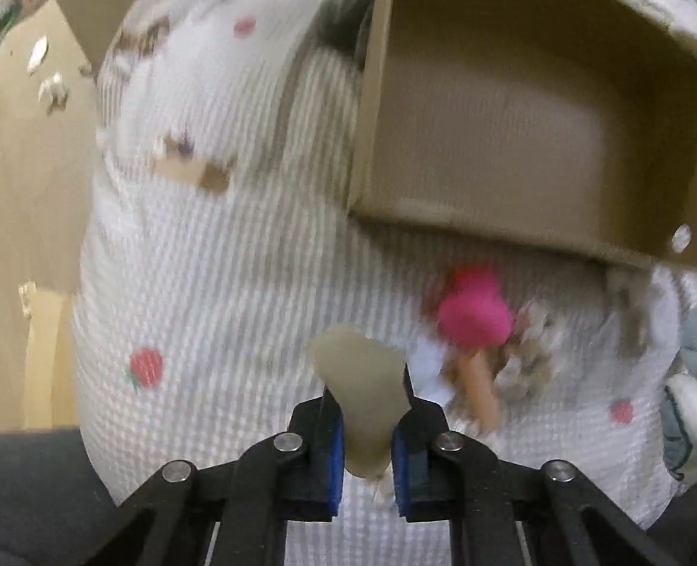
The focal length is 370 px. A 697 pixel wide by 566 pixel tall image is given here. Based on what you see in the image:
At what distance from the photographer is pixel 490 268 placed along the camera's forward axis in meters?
0.219

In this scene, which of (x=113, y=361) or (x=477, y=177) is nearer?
(x=113, y=361)

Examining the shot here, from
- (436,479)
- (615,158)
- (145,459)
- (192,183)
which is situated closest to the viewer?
(436,479)

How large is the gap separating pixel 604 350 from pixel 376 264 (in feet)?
0.618

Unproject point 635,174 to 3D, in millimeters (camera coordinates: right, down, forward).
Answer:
(269, -101, 253)

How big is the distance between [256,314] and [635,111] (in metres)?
0.385

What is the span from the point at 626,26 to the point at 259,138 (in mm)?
297

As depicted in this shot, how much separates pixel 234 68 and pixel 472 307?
0.260 meters

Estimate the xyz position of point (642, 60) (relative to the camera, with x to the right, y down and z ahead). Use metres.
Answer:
(0.250, -0.191, 0.191)

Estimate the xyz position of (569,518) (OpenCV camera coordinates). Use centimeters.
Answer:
(4.1, 4.5, 4.9)

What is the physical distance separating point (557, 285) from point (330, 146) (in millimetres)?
190

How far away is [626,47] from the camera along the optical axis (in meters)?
0.185

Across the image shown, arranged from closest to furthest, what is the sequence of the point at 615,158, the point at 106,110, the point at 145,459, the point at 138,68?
the point at 145,459 → the point at 615,158 → the point at 138,68 → the point at 106,110

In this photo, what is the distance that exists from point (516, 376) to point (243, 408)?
0.168 meters

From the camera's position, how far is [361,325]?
21.3 cm

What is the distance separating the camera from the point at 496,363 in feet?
0.699

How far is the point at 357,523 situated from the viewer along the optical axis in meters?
0.175

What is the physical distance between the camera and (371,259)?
21.9 centimetres

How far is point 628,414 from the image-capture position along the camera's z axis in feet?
0.692

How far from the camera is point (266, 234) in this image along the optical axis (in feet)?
0.729

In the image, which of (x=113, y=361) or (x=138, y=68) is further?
(x=138, y=68)

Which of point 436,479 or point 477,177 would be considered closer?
point 436,479

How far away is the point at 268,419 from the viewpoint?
0.633 ft
